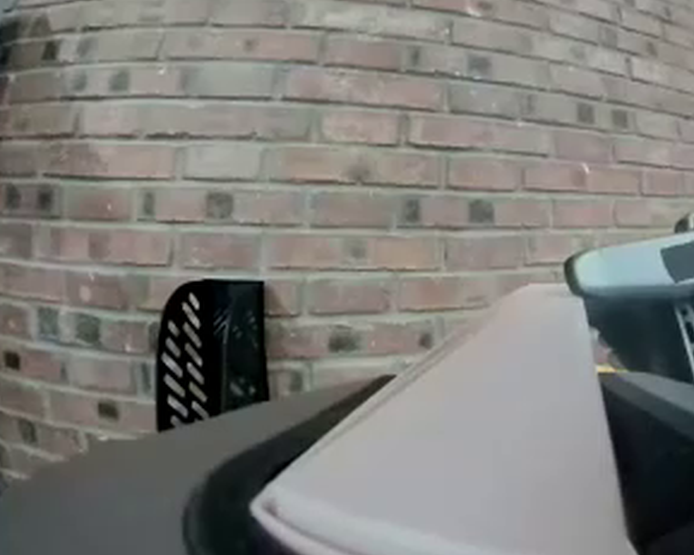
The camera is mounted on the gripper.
Input: Depth to pixel (647, 78), please. Tell me briefly.
Output: Looking through the camera, pixel (647, 78) is about 454 millimetres away.
Input: Pixel (642, 306) further away than pixel (267, 18)? Answer yes or no.
Output: no
Input: What distance separates pixel (325, 54) from pixel (642, 306)? Tell me briefly.
Output: The distance separating pixel (325, 54) and pixel (642, 306) is roughly 514 millimetres.
Input: What's the camera's distance to pixel (680, 25)? Answer in a sentence.
Output: The estimated depth of pixel (680, 25) from the camera is 435 millimetres.
Input: Camera-to-pixel (325, 54) range? Answer in a sentence.
Output: From the look of it, pixel (325, 54) is 484 millimetres from the camera.
Input: What distance is there between pixel (399, 51) and pixel (647, 78)? Answer in a sentence.
Output: A string stretched from pixel (399, 51) to pixel (647, 78) would measure 490 millimetres.
Input: Does pixel (354, 138) lie beyond 300 millimetres of the camera? Answer yes or no.
Output: yes
